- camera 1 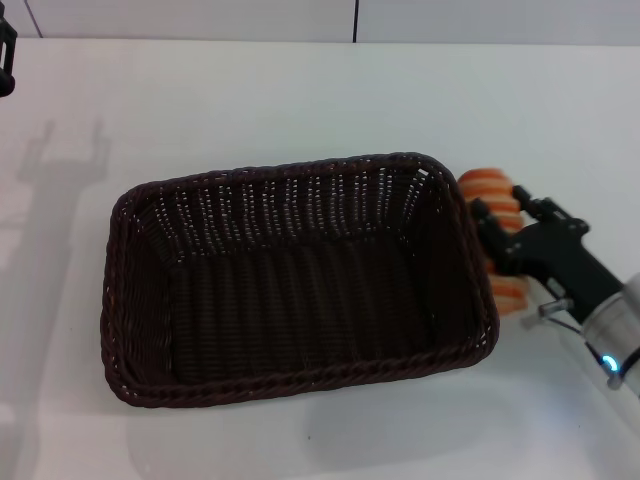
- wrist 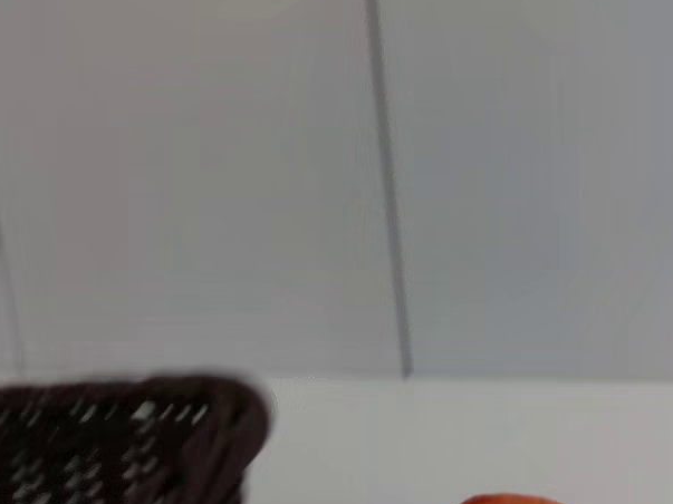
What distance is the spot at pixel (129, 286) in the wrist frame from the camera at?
about 59.6 cm
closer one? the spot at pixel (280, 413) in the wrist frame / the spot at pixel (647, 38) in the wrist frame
the spot at pixel (647, 38) in the wrist frame
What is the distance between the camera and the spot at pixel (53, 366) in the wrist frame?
about 65.2 cm
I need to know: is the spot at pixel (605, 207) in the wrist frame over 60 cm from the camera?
no
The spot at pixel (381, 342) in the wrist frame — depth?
about 52.4 cm
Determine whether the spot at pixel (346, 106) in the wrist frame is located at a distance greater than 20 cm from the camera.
yes
